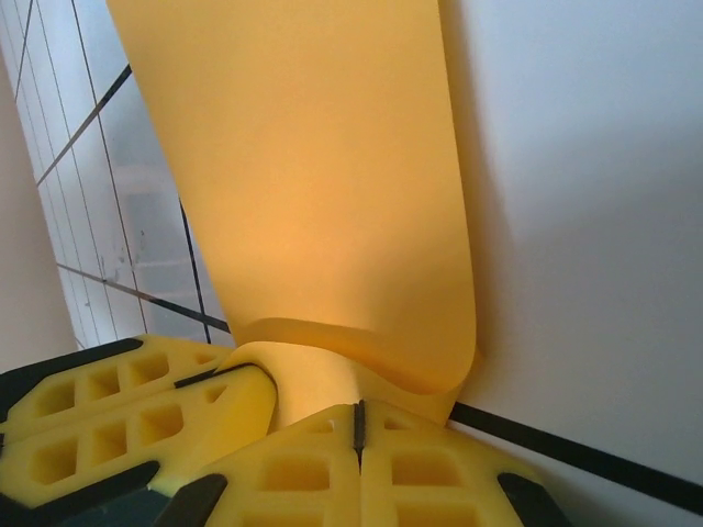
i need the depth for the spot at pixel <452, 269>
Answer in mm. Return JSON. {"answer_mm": 70}
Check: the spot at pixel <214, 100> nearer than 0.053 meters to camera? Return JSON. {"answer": false}
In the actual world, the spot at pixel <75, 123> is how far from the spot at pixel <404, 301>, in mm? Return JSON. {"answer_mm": 289}
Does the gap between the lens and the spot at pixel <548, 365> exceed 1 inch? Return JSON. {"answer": true}
